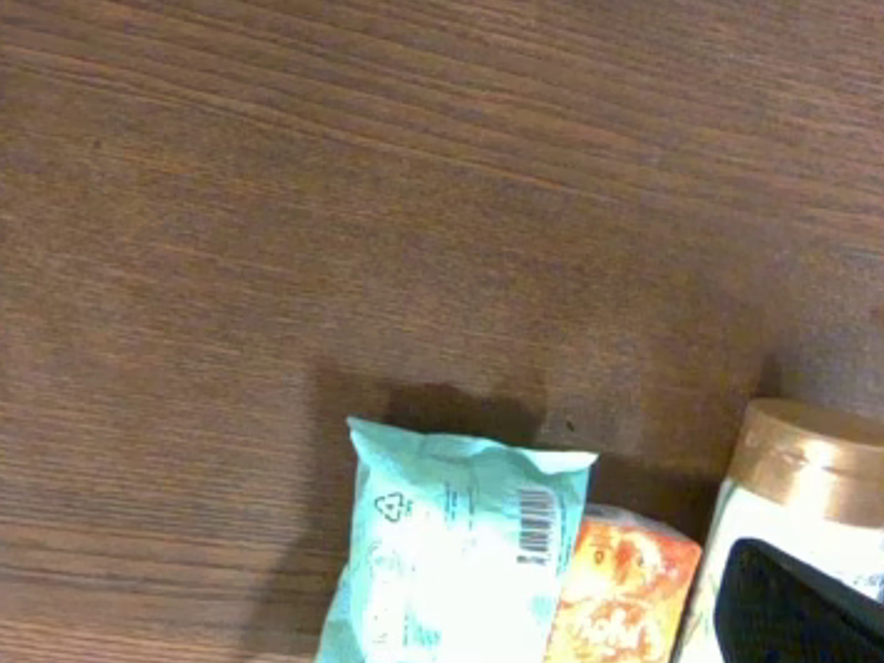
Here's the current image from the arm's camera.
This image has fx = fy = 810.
how much to nudge the hand left or right for the barcode at column 535, row 500
Measure in mm. Right: 67 millimeters.
Which way is the teal packet at column 468, row 502 from the fingertips, left or right, and how far? Measure in mm. Right: 44 millimeters.
How far does the camera sit from the teal packet at column 468, row 502? Measure in mm. Approximately 247 millimeters.
